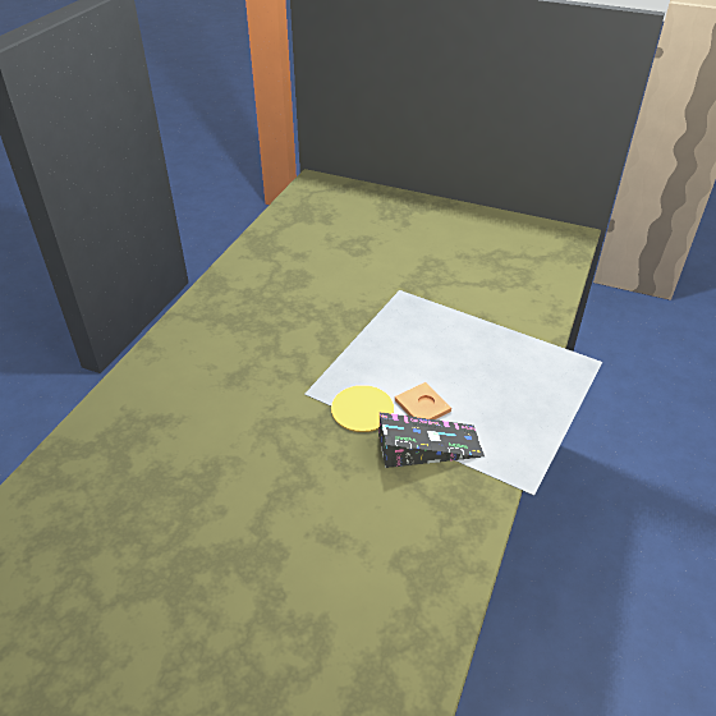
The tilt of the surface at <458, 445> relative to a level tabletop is 19°.
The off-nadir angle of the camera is 47°.
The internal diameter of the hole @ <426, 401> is 0.03 m.
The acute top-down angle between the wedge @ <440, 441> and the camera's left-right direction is 8°.
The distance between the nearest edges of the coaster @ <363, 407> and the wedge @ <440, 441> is 0.01 m.
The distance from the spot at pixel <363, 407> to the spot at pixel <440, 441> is 0.15 m.
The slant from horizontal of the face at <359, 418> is 0°.
